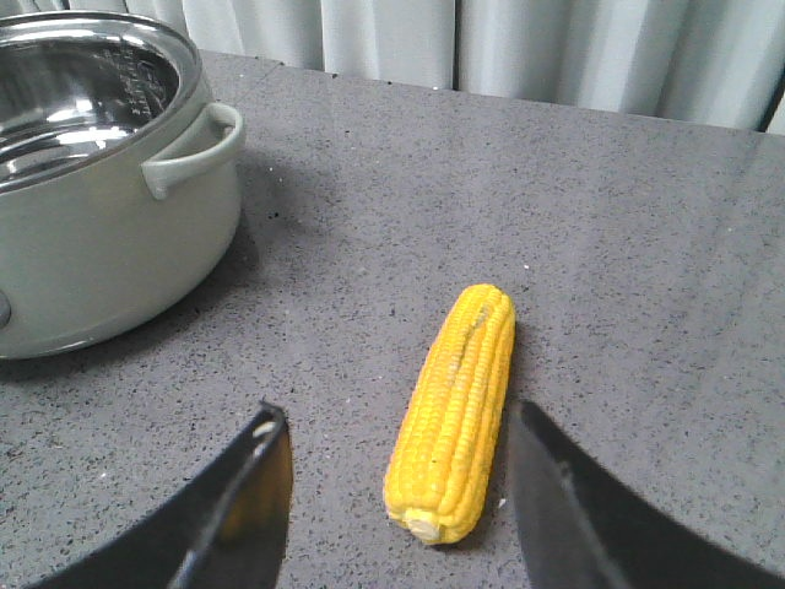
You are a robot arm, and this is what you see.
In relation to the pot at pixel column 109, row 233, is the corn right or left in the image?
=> right
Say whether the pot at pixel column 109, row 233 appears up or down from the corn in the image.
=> up
